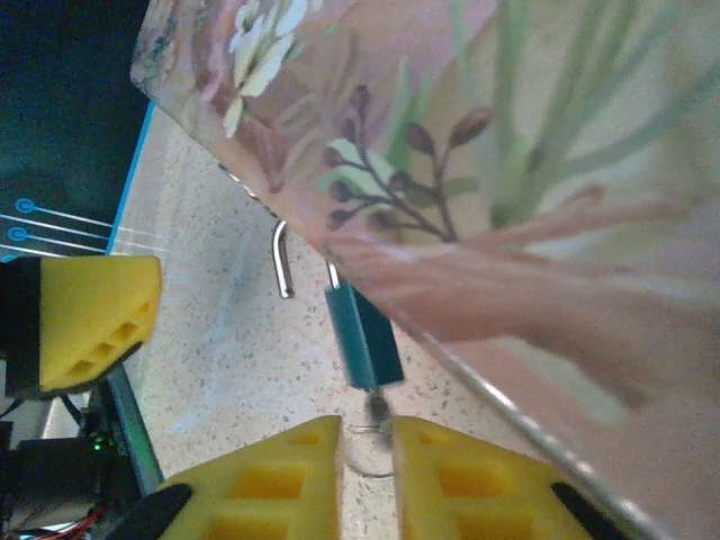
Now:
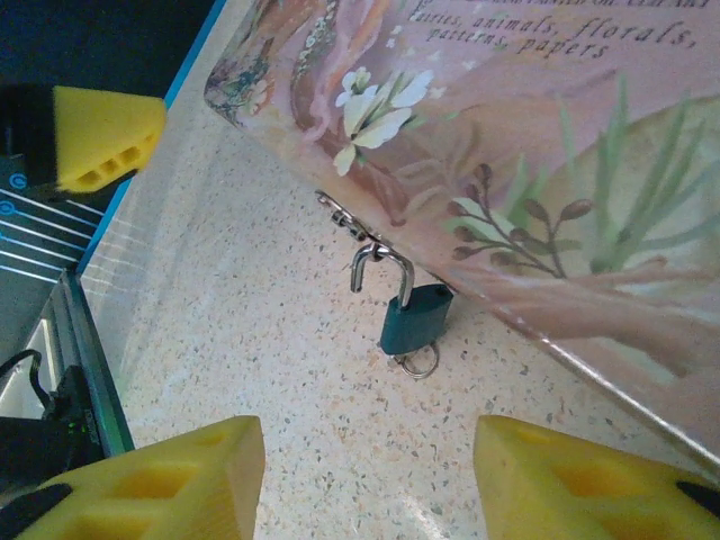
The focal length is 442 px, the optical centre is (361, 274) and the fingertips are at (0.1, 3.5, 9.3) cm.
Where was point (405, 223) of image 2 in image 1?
[282, 187]
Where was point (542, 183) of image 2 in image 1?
[427, 96]
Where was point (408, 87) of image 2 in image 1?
[292, 5]
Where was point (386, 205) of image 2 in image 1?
[266, 167]
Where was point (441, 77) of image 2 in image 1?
out of view
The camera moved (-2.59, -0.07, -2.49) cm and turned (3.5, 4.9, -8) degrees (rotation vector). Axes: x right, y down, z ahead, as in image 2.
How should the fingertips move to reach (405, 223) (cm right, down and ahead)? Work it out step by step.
Match in image 1: (282, 187)
Lens distortion: small
With the camera's turn undone = (282, 187) rotated by (-3.5, -4.9, 8) degrees = (255, 201)
Disparity in x = 255 - 405 = -150 px
Pixels from centre = 255 - 361 = -106 px
Depth = (focal length · move right - pixels from centre · move ahead) / disparity = (442 · (-2.59) - (-106) · (-2.49)) / (-150) = (-1144.78 - 263.94) / (-150) = -1408.72 / (-150) = 9.4 cm
Right of the camera = (x - centre x) · depth / focal length = (405 - 361) · 9.4 / 442 = 0.9 cm
Down from the camera = (y - centre y) · depth / focal length = (223 - 274) · 9.4 / 442 = -1.1 cm
Offset = (right, down, depth) - fingertips = (0.9, -1.1, 9.4) - (0.1, 3.5, 9.3) = (0.8, -4.6, 0.1) cm
Would closing now pinch that exact spot? no
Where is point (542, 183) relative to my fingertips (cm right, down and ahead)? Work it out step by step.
Match in image 1: (427, 96)
Lens distortion: small
With the camera's turn undone = (427, 96) rotated by (-3.5, -4.9, 8) degrees = (409, 136)
Disparity in x = 409 - 542 = -133 px
Pixels from centre = 409 - 361 = 48 px
Depth = (focal length · move right - pixels from centre · move ahead) / disparity = (442 · (-2.59) - 48 · (-2.49)) / (-133) = (-1144.78 - (-119.52)) / (-133) = -1025.26 / (-133) = 7.7 cm
Right of the camera = (x - centre x) · depth / focal length = (542 - 361) · 7.7 / 442 = 3.2 cm
Down from the camera = (y - centre y) · depth / focal length = (183 - 274) · 7.7 / 442 = -1.6 cm
Offset = (right, down, depth) - fingertips = (3.2, -1.6, 7.7) - (0.1, 3.5, 9.3) = (3.1, -5.1, -1.6) cm
Would closing now pinch that exact spot? no
